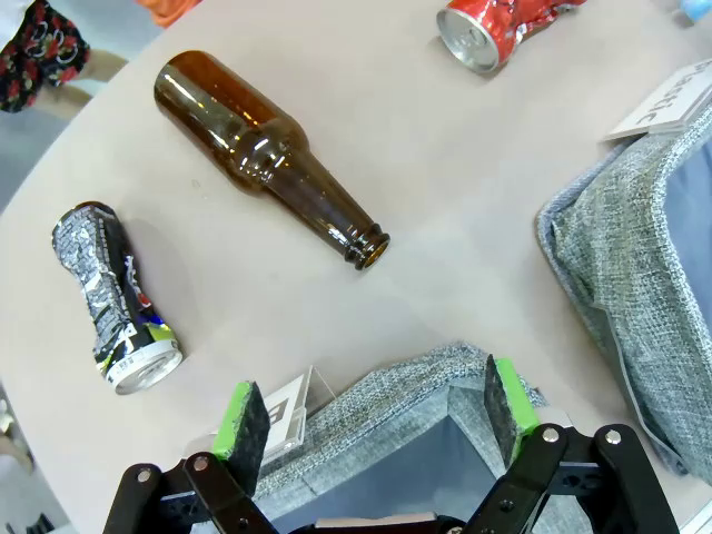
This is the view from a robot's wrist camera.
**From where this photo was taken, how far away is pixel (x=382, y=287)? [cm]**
Somewhere near 24.5 centimeters.

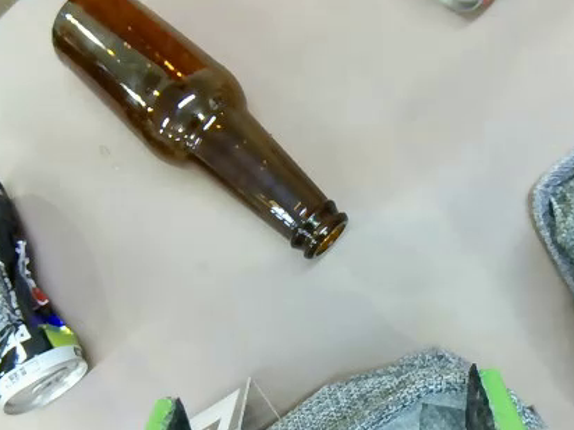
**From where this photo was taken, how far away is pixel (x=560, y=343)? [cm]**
Somewhere near 21.6 centimeters.

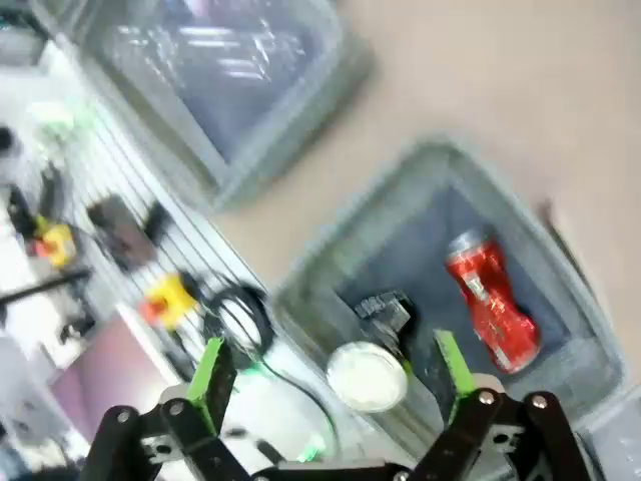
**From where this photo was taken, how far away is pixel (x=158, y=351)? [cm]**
Somewhere near 65.6 centimeters.

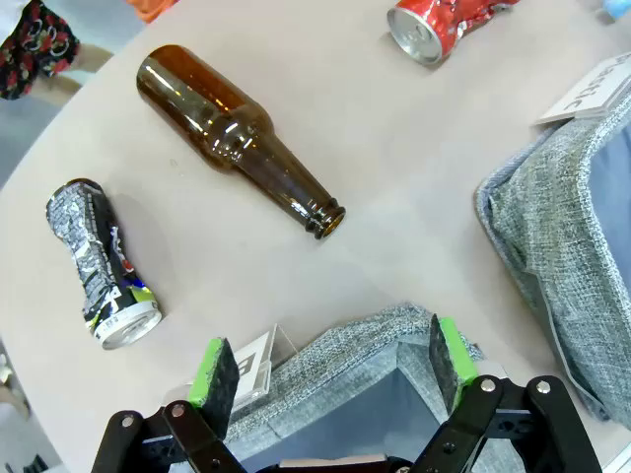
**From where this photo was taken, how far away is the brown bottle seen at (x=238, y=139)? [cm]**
Somewhere near 21.6 centimeters.

